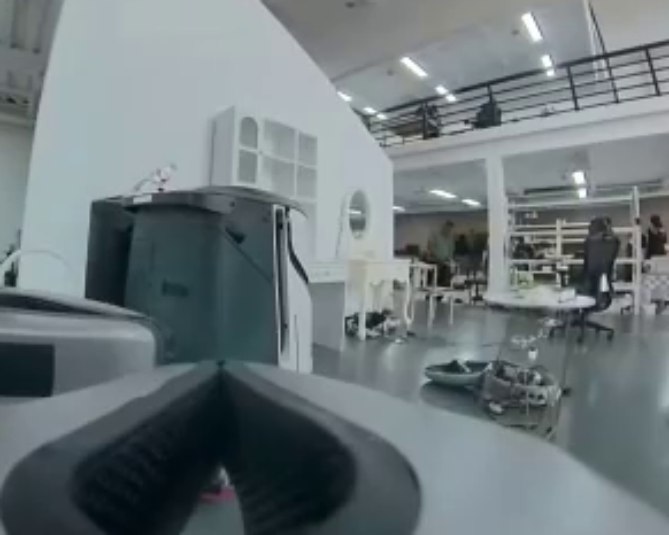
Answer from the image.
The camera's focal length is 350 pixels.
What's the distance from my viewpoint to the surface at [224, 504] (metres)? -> ~0.975 metres
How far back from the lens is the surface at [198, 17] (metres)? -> ~2.043 metres
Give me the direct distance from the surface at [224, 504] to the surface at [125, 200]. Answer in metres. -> ~1.068 metres
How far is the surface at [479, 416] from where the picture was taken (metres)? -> ~1.860 metres
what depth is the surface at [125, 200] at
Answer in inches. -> ~41.7 inches
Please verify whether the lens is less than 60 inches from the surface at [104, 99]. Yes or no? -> yes
